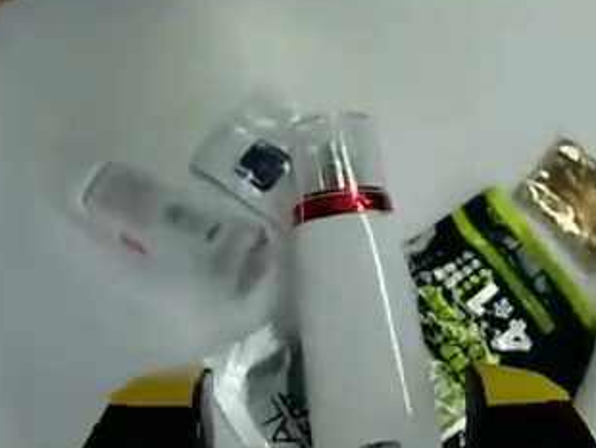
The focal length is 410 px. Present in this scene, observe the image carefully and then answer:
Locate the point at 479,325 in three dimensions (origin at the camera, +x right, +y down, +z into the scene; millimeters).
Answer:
(75, 44, 155)

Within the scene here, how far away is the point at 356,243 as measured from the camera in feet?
0.443

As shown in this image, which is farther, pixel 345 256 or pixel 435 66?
pixel 435 66

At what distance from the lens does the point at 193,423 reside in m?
0.082

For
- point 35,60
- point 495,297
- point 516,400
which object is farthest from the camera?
point 35,60

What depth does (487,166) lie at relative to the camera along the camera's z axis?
0.638ft

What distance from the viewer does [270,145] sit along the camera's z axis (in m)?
0.204

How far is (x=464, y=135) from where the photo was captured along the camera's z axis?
0.671 ft

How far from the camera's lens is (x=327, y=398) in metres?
0.117

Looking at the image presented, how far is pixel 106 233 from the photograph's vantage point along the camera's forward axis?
7.45 inches

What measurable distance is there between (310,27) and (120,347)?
22.3 cm

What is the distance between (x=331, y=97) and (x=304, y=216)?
0.337ft

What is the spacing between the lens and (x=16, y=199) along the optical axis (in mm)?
202

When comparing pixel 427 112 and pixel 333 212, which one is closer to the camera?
pixel 333 212

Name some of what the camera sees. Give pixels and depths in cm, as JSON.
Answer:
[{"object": "white bottle", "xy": [354, 385], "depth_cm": 11.4}]

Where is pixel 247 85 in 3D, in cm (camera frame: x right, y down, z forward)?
(-3.1, -8.0, 22.8)

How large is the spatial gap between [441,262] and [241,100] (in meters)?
0.139

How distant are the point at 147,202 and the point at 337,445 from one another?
117mm
